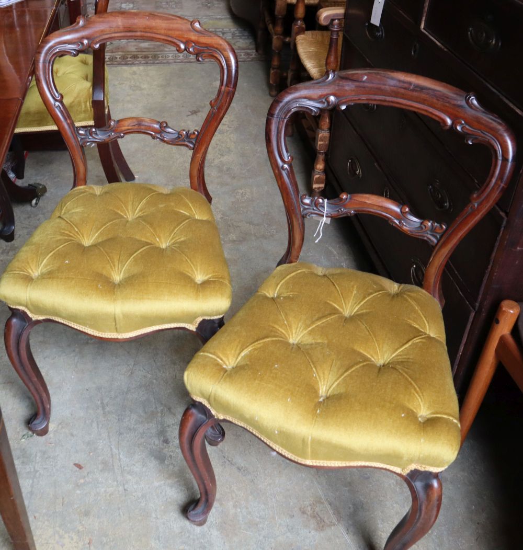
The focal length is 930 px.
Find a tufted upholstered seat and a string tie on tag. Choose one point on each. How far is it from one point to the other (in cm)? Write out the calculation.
Tufted upholstered seat: pixel (337, 370), depth ≈ 160.8 cm
String tie on tag: pixel (321, 223), depth ≈ 191.5 cm
Gap in the image plane ≈ 27.1 cm
Depth gap = 191.5 − 160.8 = 30.7 cm
Distance = √(gap in the image plane² + depth gap²) = √(27.1² + 30.7²) = 40.9 cm
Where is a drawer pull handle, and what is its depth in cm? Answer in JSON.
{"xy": [483, 37], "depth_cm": 169.2}
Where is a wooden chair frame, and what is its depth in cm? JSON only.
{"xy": [116, 130], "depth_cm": 198.1}
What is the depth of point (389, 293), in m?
1.776
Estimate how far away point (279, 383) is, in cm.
158.2
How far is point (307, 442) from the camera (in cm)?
154.2
